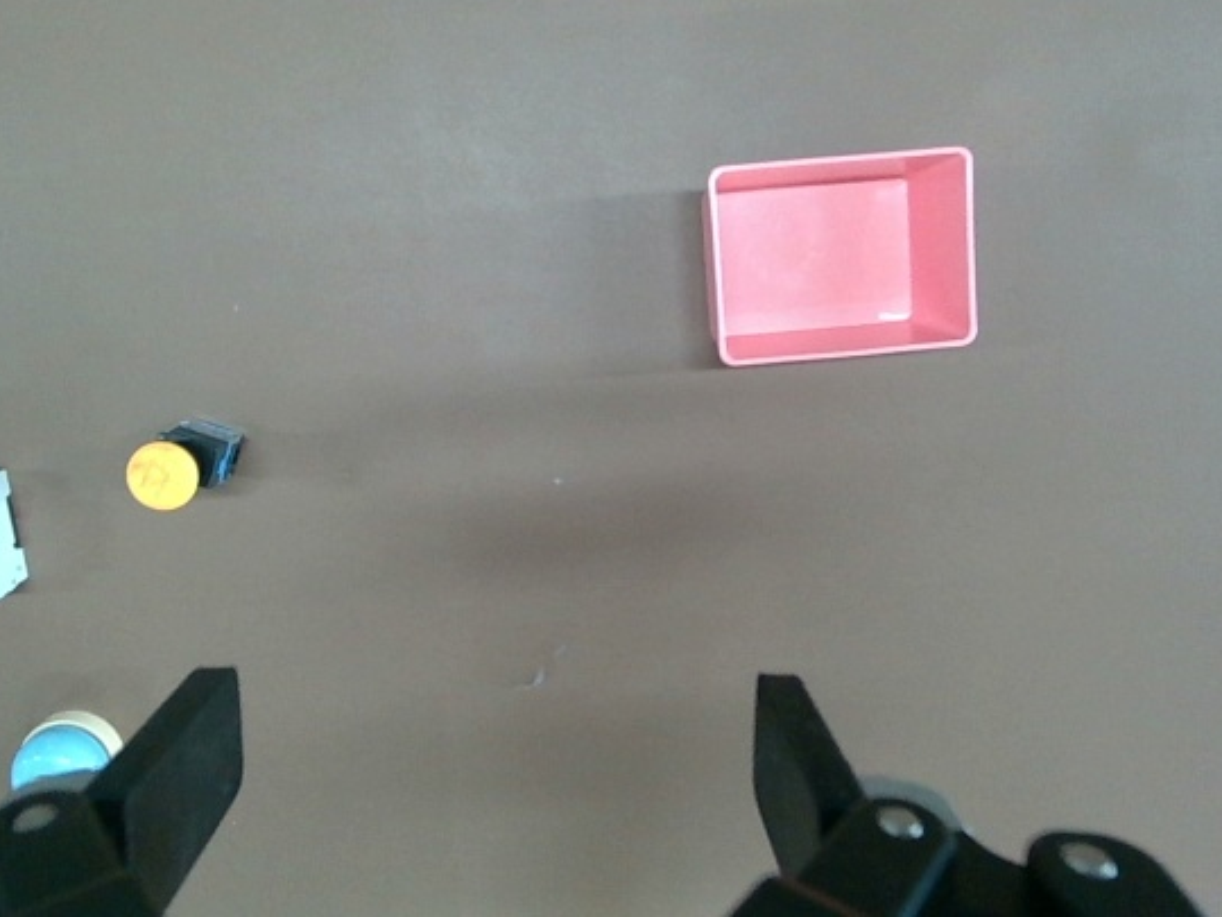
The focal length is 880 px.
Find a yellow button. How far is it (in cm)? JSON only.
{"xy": [164, 476], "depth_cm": 47.9}
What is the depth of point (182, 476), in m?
0.478
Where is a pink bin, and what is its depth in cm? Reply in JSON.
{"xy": [838, 259], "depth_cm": 54.6}
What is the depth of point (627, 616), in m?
0.576
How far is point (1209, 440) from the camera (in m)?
0.565
